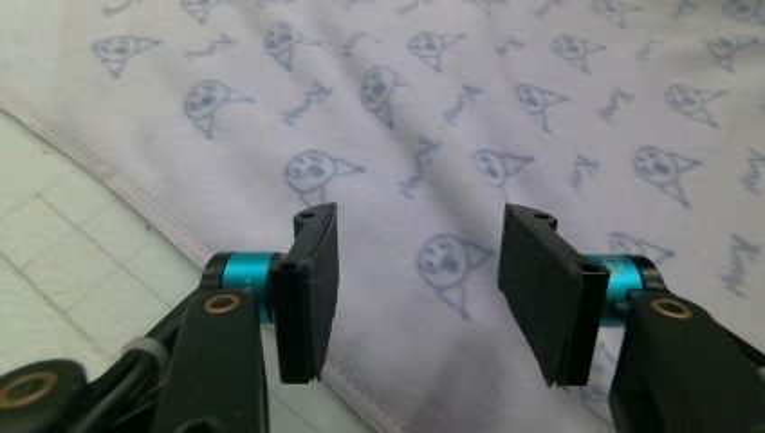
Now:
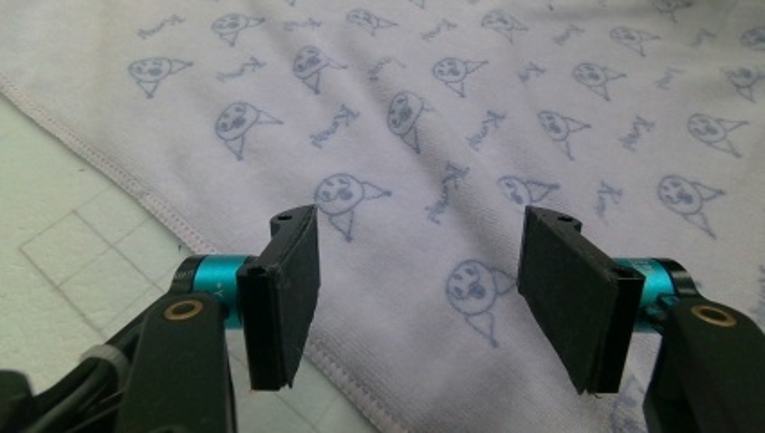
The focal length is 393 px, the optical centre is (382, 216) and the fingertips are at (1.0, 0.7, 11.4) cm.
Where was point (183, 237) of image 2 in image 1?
[150, 217]
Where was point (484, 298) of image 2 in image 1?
[456, 271]
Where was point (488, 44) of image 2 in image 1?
[465, 17]
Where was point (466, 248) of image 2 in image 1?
[438, 222]
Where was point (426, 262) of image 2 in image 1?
[398, 237]
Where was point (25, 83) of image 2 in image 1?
out of view
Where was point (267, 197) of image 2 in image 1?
[237, 176]
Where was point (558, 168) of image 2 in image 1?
[534, 141]
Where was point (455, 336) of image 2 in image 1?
[426, 310]
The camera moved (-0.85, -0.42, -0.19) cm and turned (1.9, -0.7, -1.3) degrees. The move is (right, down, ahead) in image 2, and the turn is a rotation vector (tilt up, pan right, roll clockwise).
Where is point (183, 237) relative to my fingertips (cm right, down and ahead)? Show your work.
Match in image 1: (150, 217)
Lens distortion: small
Corrected for the turn = (150, 217) rotated by (-1.9, 0.7, 1.3) degrees = (156, 225)
Shift in x = 156 - 183 = -27 px
Pixels from centre = 156 - 382 = -226 px
Depth = (focal length * move right - pixels from centre * move ahead) / shift = (393 * (-0.85) - (-226) * (-0.19)) / (-27) = (-334.05 - 42.94) / (-27) = -376.99 / (-27) = 14.0 cm
Right of the camera = (x - centre x) * depth / focal length = (183 - 382) * 14.0 / 393 = -7.1 cm
Down from the camera = (y - centre y) * depth / focal length = (237 - 216) * 14.0 / 393 = 0.7 cm
Offset = (right, down, depth) - fingertips = (-7.1, 0.7, 14.0) - (1.0, 0.7, 11.4) = (-8.1, 0.0, 2.6) cm
If I closed now, would that point be between the fingertips? no
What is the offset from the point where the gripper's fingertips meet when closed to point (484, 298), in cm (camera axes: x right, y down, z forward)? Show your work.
Match in image 1: (456, 271)
Lens distortion: small
Corrected for the turn = (456, 271) rotated by (-1.9, 0.7, 1.3) degrees = (460, 286)
Shift in x = 460 - 484 = -24 px
Pixels from centre = 460 - 382 = 78 px
Depth = (focal length * move right - pixels from centre * move ahead) / shift = (393 * (-0.85) - 78 * (-0.19)) / (-24) = (-334.05 - (-14.82)) / (-24) = -319.23 / (-24) = 13.3 cm
Right of the camera = (x - centre x) * depth / focal length = (484 - 382) * 13.3 / 393 = 3.5 cm
Down from the camera = (y - centre y) * depth / focal length = (298 - 216) * 13.3 / 393 = 2.8 cm
Offset = (right, down, depth) - fingertips = (3.5, 2.8, 13.3) - (1.0, 0.7, 11.4) = (2.5, 2.1, 1.9) cm
If I closed now, would that point be between the fingertips? no
